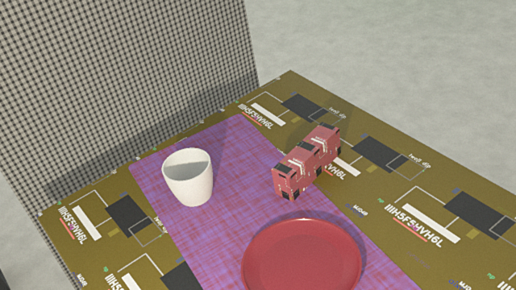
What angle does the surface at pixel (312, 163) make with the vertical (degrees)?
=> 0
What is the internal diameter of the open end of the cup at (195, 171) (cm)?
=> 6.8
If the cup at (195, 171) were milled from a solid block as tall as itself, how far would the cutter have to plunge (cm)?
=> 5.6
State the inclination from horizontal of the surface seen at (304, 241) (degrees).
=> 0
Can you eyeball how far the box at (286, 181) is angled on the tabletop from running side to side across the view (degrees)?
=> 50
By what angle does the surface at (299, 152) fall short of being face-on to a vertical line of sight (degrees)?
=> 0
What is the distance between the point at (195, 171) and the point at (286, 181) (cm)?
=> 15.7
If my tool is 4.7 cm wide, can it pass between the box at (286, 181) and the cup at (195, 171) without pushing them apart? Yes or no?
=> Yes.
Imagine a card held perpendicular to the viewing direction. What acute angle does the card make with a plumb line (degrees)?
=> 40
